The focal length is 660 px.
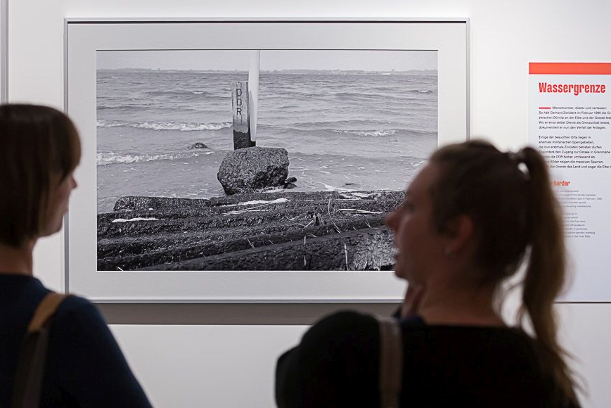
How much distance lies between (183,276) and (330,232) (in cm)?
58

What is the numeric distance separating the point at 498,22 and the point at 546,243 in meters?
1.75

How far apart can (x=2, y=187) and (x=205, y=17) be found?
1.64 metres

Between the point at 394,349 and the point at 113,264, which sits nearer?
the point at 394,349

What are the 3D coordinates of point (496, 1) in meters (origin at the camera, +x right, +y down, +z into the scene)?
(0.73, -0.78, 2.54)

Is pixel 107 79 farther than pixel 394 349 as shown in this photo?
Yes

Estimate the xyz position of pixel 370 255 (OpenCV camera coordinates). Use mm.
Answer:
(244, 195, 2506)

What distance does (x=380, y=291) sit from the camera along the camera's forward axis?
2.51 metres

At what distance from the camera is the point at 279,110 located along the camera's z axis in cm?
253

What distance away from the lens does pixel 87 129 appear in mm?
2528

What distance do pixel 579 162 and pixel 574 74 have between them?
337 mm

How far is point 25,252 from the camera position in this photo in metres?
1.07

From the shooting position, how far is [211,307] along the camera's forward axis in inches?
101

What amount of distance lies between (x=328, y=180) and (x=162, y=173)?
2.07 ft

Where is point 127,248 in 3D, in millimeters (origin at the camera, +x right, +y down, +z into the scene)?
(-674, 169, 2528)

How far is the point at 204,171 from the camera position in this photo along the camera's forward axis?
2527 mm

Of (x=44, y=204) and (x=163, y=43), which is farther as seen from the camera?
(x=163, y=43)

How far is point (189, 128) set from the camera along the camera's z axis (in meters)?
2.53

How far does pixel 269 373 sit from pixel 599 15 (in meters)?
1.87

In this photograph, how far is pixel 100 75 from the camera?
99.9 inches

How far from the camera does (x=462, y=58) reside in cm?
250
